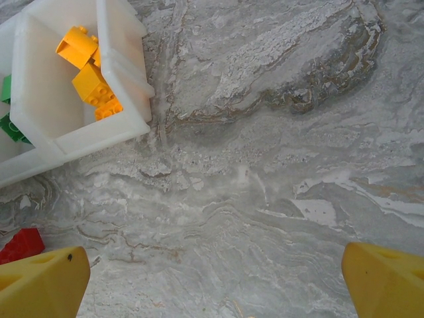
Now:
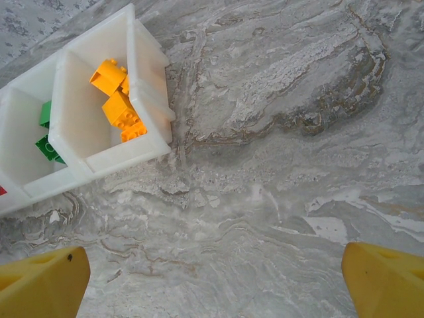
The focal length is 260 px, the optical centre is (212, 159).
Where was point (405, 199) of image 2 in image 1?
[395, 181]
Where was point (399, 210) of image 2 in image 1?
[389, 191]
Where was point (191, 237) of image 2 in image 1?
[174, 222]
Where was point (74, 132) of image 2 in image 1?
[41, 109]
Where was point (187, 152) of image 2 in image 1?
[168, 131]
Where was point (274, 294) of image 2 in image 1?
[261, 278]
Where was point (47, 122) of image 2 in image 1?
[9, 98]
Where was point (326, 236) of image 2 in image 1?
[314, 219]
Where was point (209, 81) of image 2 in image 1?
[190, 54]
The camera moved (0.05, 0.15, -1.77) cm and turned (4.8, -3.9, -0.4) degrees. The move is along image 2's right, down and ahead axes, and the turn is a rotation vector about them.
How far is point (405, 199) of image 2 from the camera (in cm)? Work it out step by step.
Same point in image 1: (395, 181)
Lens distortion: small
With the camera's turn undone = (395, 181) rotated by (-4.8, 3.9, 0.4) degrees = (425, 206)
Shift in x = 425 − 405 = 20 px
Pixels from centre = 425 − 212 = 213 px
Depth = (focal length × move right − pixels from centre × move ahead) / shift = (260 × 0.05 − 213 × (-1.77)) / 20 = (13 − (-377.01)) / 20 = 390.01 / 20 = 19.5 cm
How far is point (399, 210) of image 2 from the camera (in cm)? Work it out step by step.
Same point in image 1: (389, 191)
Lens distortion: small
With the camera's turn undone = (389, 191) rotated by (-4.8, 3.9, 0.4) degrees = (419, 217)
Shift in x = 419 − 399 = 20 px
Pixels from centre = 419 − 212 = 207 px
Depth = (focal length × move right − pixels from centre × move ahead) / shift = (260 × 0.05 − 207 × (-1.77)) / 20 = (13 − (-366.39)) / 20 = 379.39 / 20 = 19.0 cm
